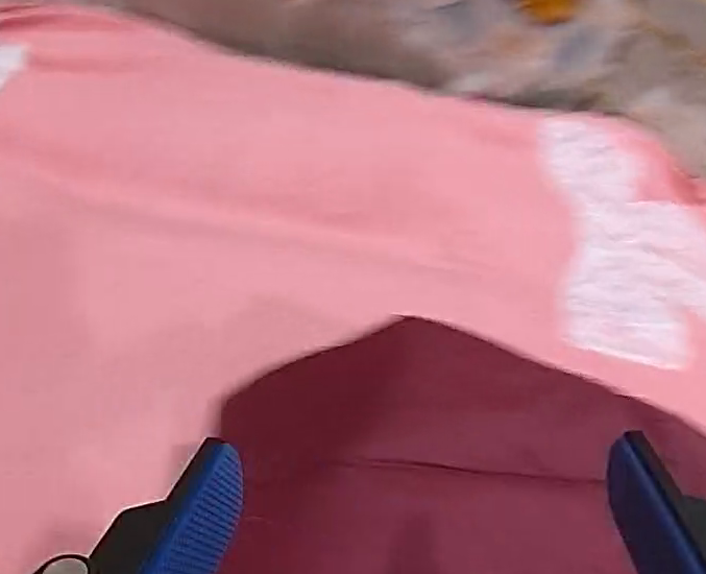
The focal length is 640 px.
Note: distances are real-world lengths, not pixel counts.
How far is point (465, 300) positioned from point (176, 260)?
7.86 inches

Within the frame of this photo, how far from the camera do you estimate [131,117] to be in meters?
0.48

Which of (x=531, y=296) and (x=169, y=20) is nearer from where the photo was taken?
(x=531, y=296)

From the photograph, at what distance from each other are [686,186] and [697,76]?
0.12 m

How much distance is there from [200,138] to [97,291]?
16.0cm

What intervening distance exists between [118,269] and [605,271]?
0.37 m

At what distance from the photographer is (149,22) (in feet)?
1.75

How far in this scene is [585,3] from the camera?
0.49 m

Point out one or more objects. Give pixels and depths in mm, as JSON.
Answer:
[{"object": "pink blanket", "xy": [106, 238], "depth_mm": 417}]

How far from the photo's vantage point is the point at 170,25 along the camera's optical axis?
1.768ft

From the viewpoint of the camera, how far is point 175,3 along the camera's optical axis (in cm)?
51.7

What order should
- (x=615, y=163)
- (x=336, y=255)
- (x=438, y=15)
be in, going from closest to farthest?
(x=336, y=255) → (x=438, y=15) → (x=615, y=163)

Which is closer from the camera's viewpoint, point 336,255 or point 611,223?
point 336,255

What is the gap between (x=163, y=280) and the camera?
40.3 cm

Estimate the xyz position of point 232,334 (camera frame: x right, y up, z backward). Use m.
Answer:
(-0.074, -0.029, -0.386)

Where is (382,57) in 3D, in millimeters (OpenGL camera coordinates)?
(24, 208, -560)

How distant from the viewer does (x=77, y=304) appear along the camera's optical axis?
0.37 m

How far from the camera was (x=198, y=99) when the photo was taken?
0.50m
